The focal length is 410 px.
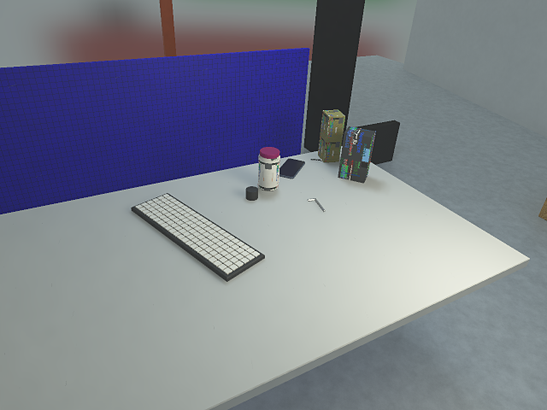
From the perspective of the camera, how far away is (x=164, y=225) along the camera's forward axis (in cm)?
114.3

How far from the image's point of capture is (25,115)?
1.38 meters

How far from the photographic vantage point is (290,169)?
1.49 meters

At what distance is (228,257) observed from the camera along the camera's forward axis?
103.5 centimetres

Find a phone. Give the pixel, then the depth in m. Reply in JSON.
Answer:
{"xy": [291, 168], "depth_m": 1.499}

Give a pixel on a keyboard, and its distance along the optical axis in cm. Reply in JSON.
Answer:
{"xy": [199, 236], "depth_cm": 110.6}

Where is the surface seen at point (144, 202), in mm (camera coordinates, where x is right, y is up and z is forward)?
(-395, 7, 1243)

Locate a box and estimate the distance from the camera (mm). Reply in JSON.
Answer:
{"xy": [331, 136], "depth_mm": 1518}

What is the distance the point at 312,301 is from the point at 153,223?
50.8 centimetres

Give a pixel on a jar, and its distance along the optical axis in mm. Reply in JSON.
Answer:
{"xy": [268, 168], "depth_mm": 1313}

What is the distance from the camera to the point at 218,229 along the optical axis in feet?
3.73

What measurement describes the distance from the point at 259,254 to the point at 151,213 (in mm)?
363

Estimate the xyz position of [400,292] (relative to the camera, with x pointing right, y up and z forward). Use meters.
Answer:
(0.305, -0.210, 0.979)

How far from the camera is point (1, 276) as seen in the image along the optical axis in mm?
964

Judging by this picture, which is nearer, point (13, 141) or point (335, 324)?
point (335, 324)

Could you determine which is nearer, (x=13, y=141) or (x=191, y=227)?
(x=191, y=227)

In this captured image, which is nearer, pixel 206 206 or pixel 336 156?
pixel 206 206

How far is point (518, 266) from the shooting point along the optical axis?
3.621 feet

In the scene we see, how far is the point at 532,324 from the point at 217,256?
1.68m

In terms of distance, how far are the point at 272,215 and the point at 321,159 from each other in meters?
0.44

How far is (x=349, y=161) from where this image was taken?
1.42 metres
